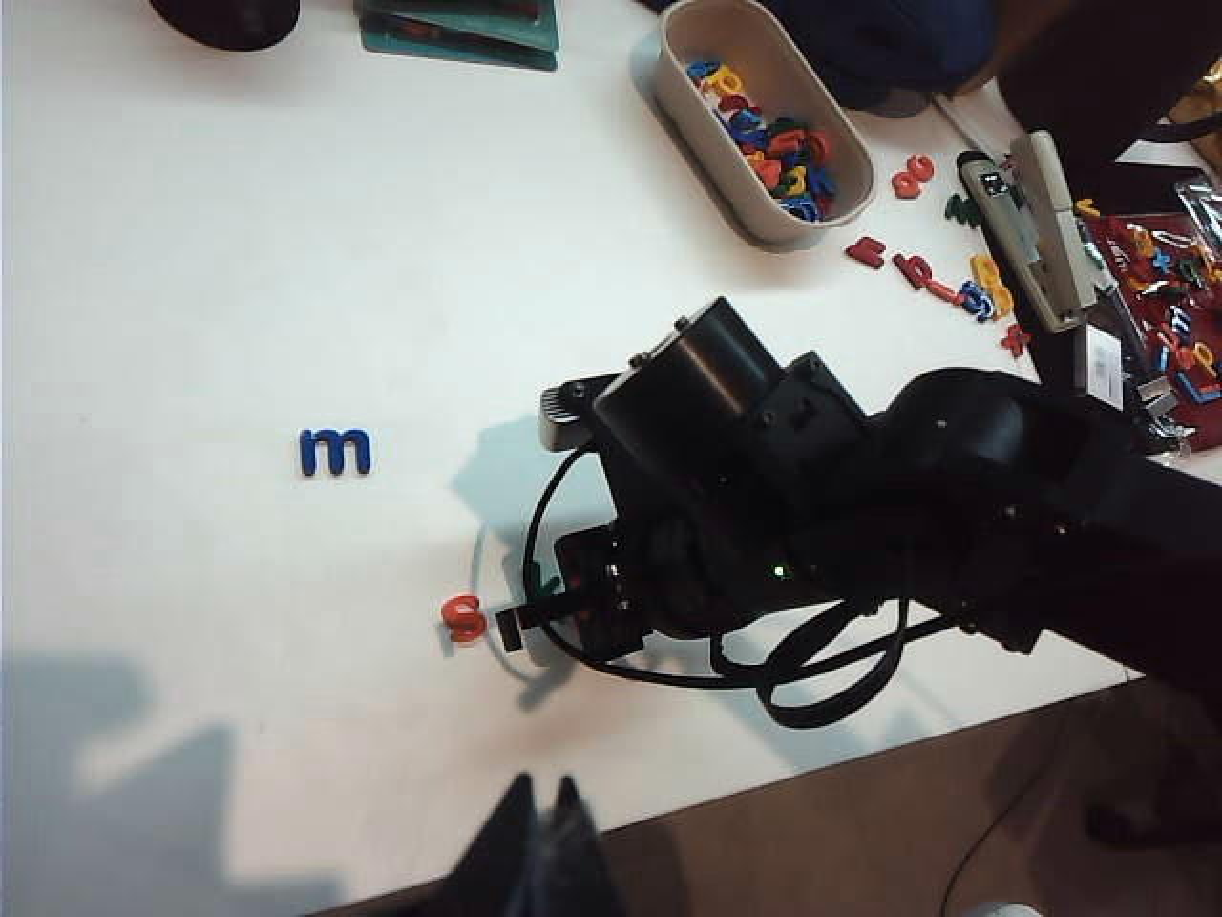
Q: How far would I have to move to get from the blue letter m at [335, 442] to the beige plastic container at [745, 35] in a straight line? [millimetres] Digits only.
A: 431
